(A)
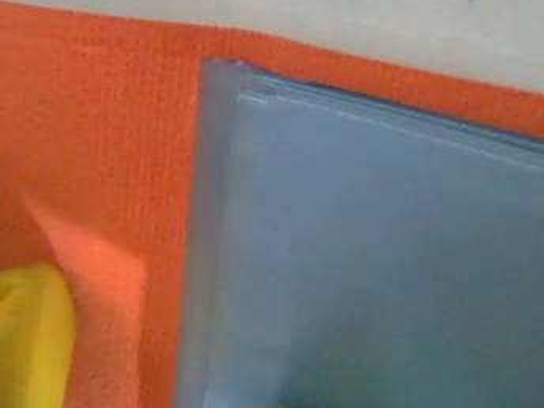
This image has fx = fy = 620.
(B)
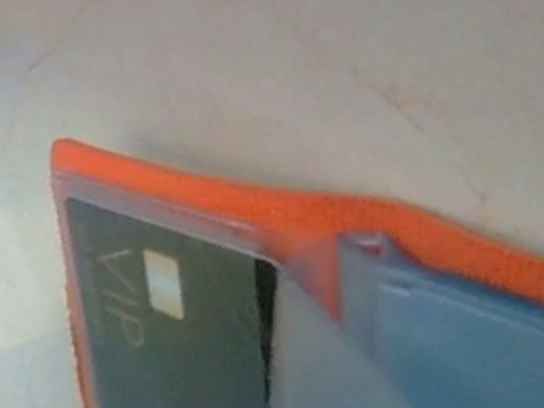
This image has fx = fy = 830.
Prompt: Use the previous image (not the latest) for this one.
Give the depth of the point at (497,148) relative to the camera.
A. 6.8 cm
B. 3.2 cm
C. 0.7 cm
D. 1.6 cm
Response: A

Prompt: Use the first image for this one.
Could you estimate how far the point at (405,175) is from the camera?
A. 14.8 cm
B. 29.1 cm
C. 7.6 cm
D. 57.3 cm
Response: C

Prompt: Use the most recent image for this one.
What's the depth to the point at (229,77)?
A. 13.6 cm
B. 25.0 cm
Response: A

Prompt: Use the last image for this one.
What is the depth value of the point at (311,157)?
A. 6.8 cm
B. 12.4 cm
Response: B

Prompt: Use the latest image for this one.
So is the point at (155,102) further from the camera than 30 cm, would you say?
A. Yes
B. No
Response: B

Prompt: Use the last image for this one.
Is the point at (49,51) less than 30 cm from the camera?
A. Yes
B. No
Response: A

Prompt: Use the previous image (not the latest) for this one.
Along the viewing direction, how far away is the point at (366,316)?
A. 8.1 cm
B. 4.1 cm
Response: A

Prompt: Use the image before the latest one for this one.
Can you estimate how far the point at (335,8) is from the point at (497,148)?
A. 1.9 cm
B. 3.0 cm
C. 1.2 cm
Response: B

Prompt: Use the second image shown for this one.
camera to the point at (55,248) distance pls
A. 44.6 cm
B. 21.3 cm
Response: B

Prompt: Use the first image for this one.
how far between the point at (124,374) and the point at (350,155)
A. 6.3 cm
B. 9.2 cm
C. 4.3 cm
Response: A

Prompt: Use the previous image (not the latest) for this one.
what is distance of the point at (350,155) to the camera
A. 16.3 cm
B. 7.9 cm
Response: B

